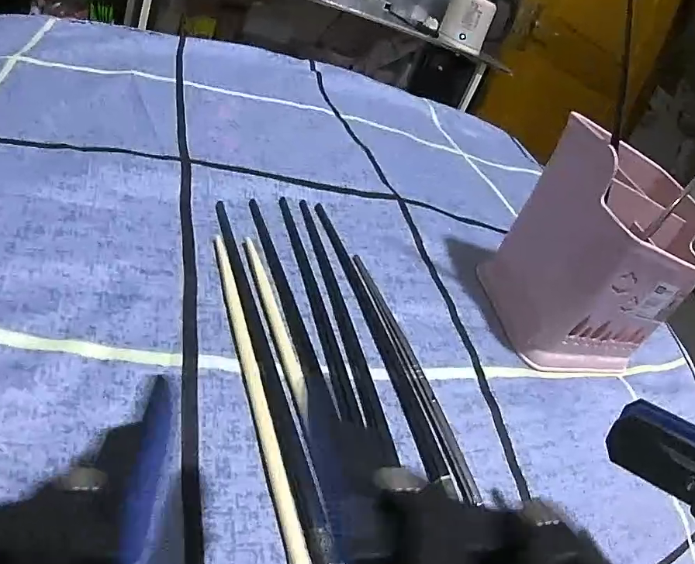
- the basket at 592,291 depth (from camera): 26.2 cm
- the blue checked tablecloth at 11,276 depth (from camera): 17.7 cm
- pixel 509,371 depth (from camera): 28.0 cm
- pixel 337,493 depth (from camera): 7.7 cm
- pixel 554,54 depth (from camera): 147.0 cm
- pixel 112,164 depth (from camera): 26.4 cm
